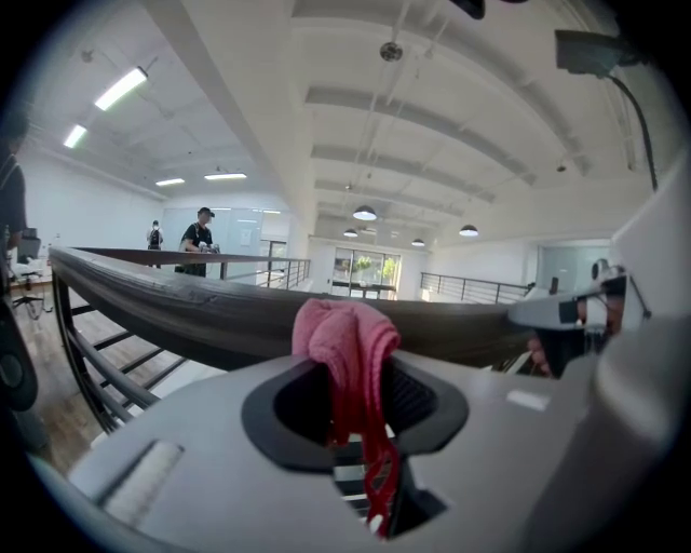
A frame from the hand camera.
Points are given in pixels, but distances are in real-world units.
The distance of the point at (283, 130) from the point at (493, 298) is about 6.39m.
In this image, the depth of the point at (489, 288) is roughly 4.11m.
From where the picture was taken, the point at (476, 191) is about 3.72m away.
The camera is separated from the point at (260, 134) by 1.21m.
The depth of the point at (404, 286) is 7.32m.
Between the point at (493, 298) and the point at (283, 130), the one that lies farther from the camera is the point at (493, 298).
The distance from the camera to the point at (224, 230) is 4.09m.
